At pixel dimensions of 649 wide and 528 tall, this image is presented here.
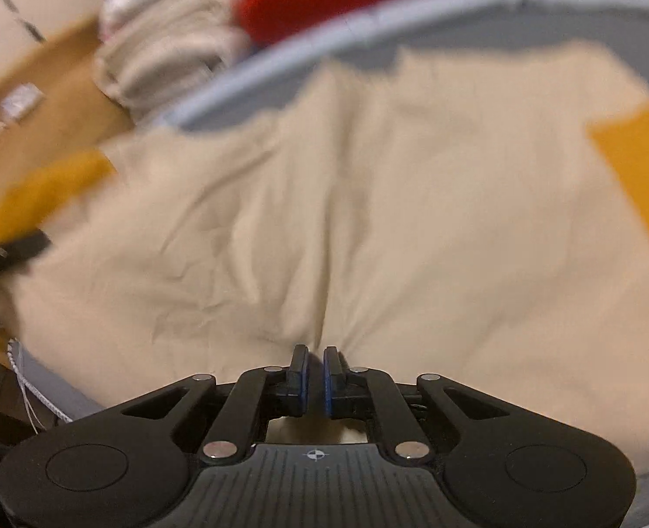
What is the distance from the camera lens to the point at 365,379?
0.095 meters

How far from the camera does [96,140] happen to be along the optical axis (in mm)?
926

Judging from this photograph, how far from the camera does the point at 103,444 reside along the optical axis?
0.158ft

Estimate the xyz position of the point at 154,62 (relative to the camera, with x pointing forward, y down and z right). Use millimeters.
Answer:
(767, -630, -518)

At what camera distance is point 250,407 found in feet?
0.241

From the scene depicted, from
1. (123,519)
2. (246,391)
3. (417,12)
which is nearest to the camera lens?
(123,519)

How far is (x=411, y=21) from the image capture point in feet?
1.773

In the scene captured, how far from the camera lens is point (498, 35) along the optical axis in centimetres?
41.0

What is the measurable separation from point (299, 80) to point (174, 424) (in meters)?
0.685

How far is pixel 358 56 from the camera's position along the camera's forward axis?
562mm

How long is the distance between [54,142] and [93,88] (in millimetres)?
298

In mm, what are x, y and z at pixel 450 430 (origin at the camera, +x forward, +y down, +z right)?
(64, 38, 29)

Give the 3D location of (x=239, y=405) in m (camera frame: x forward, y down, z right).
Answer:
(0.074, 0.035, -0.021)

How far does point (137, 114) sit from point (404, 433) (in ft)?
4.114

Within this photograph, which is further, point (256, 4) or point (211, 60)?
point (211, 60)

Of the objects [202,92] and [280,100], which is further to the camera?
[202,92]

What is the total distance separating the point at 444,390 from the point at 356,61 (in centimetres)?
63.0

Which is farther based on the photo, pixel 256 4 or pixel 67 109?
pixel 67 109

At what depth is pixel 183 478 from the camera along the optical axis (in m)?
0.044

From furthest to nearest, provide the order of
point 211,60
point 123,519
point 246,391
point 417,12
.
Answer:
point 211,60 > point 417,12 > point 246,391 > point 123,519

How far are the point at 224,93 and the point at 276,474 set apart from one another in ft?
2.766

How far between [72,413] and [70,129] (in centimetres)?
100.1

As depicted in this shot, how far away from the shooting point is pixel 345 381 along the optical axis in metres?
0.101
